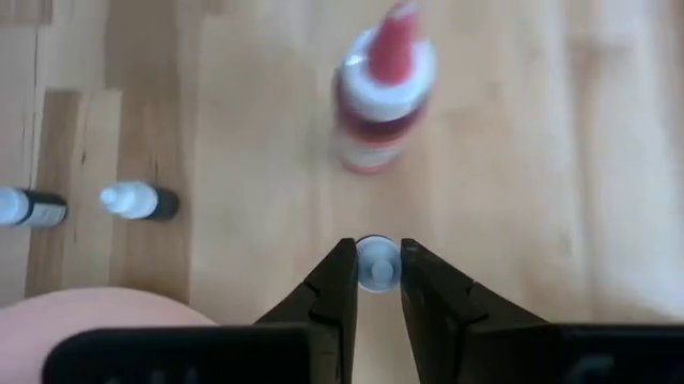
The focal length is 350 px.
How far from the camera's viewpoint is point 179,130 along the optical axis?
0.198 meters

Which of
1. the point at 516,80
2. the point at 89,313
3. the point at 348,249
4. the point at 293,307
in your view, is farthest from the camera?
the point at 516,80

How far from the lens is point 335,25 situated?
8.22 inches

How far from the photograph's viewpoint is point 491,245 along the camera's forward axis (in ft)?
0.635

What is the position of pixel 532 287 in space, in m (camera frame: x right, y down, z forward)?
(0.102, 0.052, 0.191)

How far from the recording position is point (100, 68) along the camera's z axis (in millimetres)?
201

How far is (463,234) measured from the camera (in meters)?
0.194

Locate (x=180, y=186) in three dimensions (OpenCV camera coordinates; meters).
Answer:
(-0.094, -0.004, 0.193)

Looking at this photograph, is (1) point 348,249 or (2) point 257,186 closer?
(1) point 348,249

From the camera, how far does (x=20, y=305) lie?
0.156 metres

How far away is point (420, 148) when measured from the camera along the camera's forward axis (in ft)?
0.657

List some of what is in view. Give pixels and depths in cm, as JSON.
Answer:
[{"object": "red-capped bottle", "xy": [383, 101], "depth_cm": 10.7}]

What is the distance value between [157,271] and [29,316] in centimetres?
5.4

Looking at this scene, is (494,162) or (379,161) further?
(494,162)

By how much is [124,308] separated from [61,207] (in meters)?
0.071

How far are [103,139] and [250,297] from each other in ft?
0.404

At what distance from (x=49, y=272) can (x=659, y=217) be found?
0.343 m

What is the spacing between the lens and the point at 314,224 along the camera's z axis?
0.193 m
